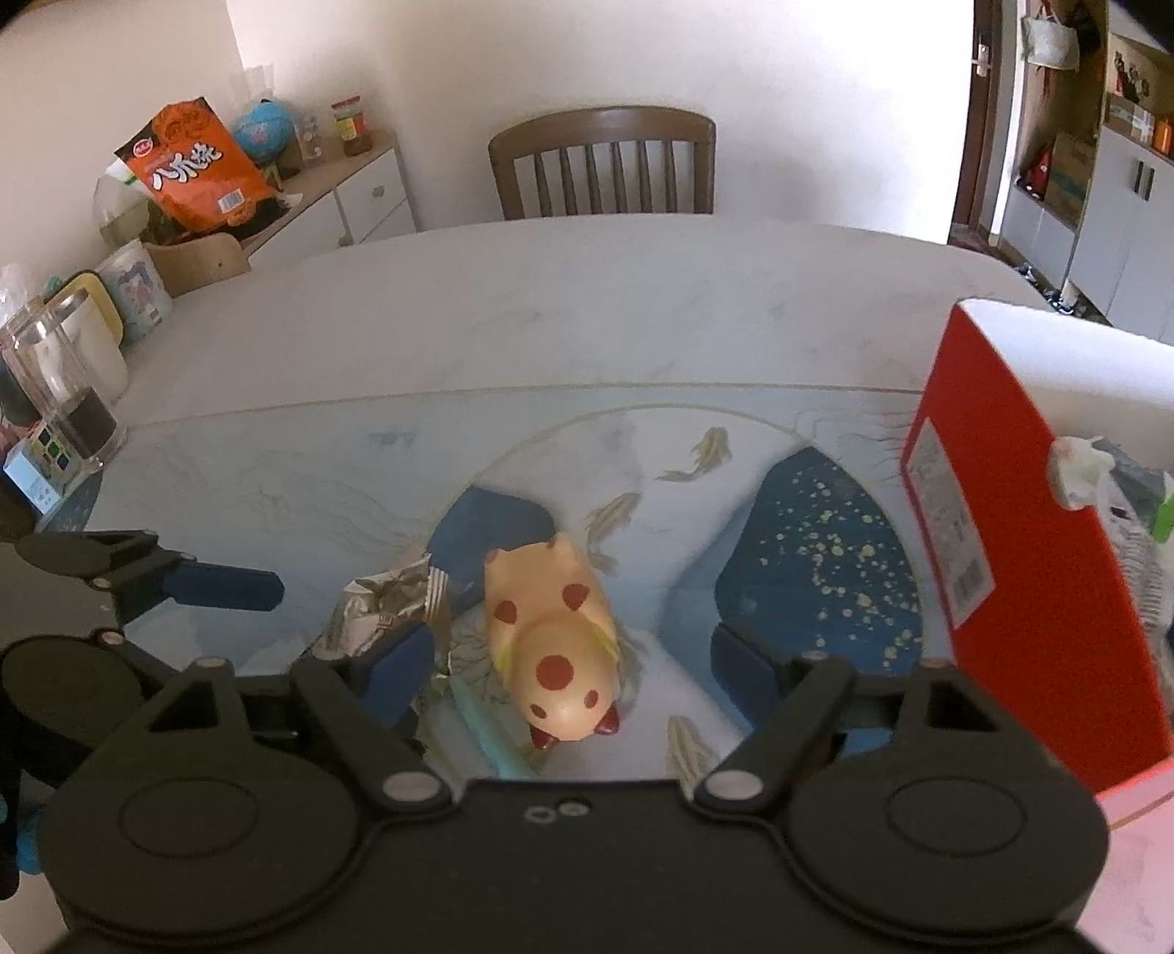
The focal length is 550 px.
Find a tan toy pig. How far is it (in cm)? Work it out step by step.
Pixel: (548, 617)
Edge pixels: (491, 654), (614, 627)
Size in the image = √((614 - 491)² + (654 - 627)²) = 126 px
Real size ≈ 4.6 cm
Distance from the camera = focal length · real size / size in the image = 550 · 4.6 / 126 = 20.1 cm
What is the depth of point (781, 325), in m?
0.373
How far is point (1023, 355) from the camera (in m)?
0.202
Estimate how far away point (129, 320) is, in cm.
54.0
